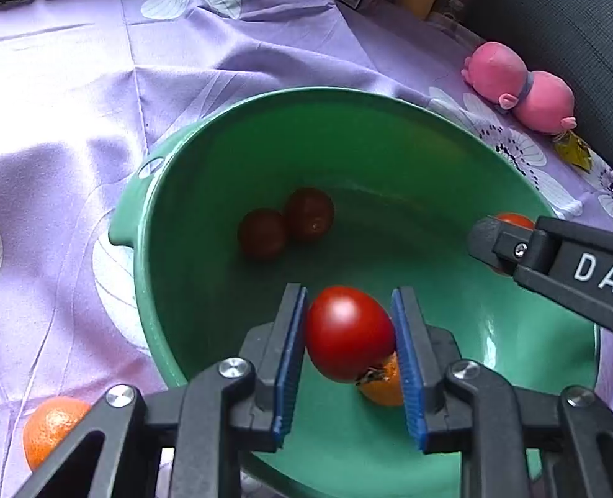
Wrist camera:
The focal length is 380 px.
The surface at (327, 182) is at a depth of 0.225 meters.
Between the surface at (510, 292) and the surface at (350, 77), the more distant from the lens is the surface at (350, 77).
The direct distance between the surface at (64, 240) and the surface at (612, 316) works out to 0.214 meters.
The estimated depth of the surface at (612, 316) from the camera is 0.055 meters.
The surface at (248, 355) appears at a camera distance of 0.091 meters.
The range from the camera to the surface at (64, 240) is 0.166 meters.
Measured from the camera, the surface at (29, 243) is 0.167 meters away.
